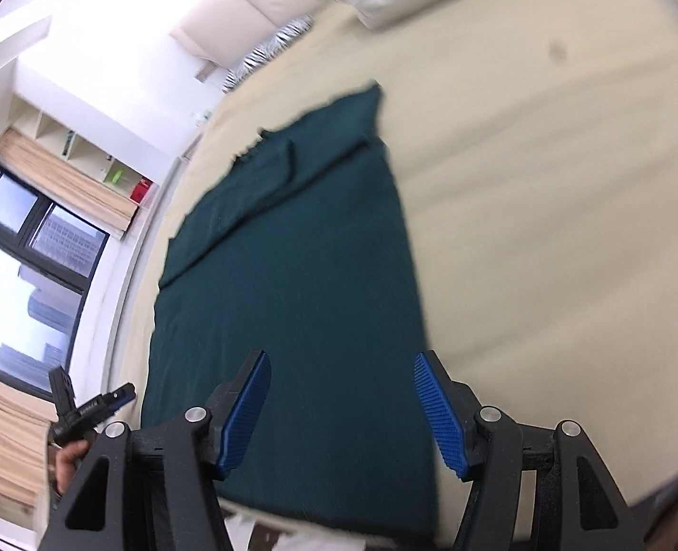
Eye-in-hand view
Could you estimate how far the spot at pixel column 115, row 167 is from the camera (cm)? 215.8 cm
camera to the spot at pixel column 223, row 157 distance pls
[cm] 79.5 cm
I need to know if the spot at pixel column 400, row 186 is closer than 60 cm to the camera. Yep
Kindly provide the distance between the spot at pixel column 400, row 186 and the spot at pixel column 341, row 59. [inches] 21.1 in
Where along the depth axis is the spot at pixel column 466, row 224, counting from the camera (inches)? 8.9 in
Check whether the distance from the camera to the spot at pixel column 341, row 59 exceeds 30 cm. Yep
